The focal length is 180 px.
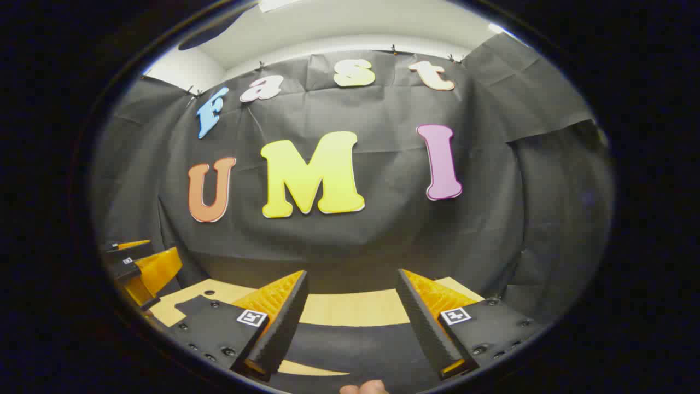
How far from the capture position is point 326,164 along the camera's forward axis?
574 mm

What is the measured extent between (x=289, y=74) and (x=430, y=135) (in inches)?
32.01

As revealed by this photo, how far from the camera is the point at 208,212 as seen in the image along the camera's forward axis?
563 millimetres

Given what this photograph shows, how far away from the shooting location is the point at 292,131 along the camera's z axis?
60.3cm

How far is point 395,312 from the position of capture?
16.53 inches

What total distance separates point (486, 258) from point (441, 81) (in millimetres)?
994

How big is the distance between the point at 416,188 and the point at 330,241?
0.347m

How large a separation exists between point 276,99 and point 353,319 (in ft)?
3.338

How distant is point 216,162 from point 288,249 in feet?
1.754

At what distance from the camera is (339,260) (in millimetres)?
561

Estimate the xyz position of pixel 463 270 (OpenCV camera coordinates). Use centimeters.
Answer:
(47.5, 33.2, 58.0)

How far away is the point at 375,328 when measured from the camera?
34.8 centimetres

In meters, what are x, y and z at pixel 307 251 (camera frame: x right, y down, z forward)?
(-0.150, 0.195, 0.561)

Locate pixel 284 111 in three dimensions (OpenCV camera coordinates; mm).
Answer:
(-285, -436, 622)

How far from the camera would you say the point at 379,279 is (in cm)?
58.0

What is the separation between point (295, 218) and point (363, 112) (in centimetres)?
52.4

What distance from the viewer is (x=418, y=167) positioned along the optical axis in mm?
558

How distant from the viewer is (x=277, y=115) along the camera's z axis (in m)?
0.616
